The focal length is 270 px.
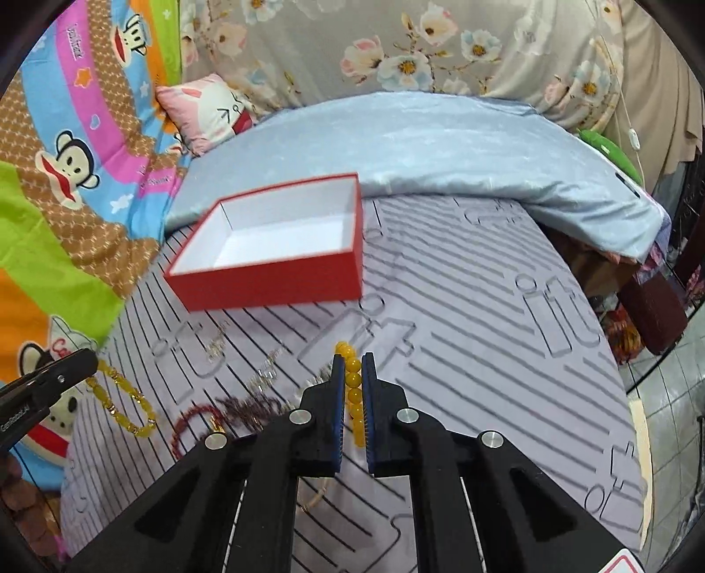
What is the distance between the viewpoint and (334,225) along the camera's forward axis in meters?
0.386

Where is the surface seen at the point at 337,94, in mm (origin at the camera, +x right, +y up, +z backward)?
(-70, 846, -916)

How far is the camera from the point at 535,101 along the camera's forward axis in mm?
727

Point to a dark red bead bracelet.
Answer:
(193,425)

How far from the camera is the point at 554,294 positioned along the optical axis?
247 mm

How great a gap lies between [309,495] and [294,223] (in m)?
0.363

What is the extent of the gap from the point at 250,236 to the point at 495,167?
17.68 inches

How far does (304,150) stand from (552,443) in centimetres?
67.0

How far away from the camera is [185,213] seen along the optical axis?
45.3 cm

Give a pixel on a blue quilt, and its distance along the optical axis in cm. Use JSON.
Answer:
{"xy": [419, 141], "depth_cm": 52.6}

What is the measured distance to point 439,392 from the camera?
8.14 inches

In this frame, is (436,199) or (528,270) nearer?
(528,270)

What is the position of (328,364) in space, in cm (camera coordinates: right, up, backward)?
(-2.3, -6.1, -24.0)

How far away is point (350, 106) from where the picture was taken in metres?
0.861

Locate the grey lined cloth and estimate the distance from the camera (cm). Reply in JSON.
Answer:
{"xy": [463, 334], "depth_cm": 23.9}

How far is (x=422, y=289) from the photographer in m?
0.283

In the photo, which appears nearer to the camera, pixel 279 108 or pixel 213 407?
pixel 213 407

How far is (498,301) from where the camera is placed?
25.5 cm

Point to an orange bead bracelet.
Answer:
(352, 388)

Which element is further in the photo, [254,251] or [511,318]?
[254,251]

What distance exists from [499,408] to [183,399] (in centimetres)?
29.7
